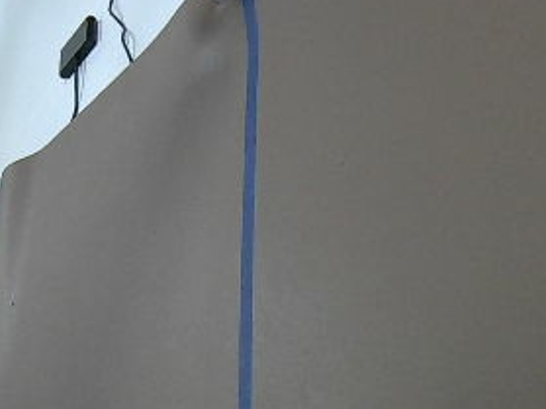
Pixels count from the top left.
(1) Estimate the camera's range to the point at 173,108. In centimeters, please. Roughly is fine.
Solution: ~63 cm.
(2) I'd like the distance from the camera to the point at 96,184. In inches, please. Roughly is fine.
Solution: ~27 in.
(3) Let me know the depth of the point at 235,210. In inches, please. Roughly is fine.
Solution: ~20 in.
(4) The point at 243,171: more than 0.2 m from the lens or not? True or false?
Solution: True.
